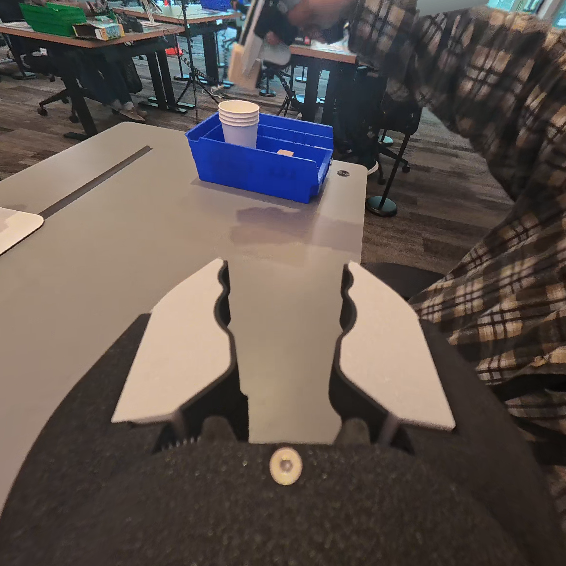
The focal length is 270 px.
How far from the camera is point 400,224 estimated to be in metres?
1.879

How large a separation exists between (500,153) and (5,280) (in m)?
0.703

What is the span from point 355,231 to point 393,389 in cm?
51.0

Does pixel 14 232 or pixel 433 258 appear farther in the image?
pixel 433 258

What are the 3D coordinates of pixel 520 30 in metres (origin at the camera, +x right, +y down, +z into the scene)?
(0.249, -0.264, 0.273)

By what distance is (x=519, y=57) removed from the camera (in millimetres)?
280

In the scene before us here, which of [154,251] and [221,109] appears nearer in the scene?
[154,251]

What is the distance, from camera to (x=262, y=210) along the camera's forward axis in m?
0.569

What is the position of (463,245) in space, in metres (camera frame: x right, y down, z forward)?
(1.216, -0.251, 1.764)

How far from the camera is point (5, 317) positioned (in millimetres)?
360

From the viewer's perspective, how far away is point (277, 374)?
0.333 m

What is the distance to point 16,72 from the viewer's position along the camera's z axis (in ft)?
11.334

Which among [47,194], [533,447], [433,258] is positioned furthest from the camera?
[433,258]

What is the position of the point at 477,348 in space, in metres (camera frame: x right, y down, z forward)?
(0.241, 0.081, 0.323)

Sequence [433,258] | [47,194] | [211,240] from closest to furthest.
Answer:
[211,240] < [47,194] < [433,258]

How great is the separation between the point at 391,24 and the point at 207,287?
0.410 m

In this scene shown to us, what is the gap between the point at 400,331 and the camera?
3.32 inches

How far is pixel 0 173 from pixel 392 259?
2766mm

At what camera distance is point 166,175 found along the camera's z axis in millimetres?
637

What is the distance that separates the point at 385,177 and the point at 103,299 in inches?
96.26

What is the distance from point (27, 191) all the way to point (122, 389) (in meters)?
0.713

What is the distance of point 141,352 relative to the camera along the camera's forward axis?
0.076 m
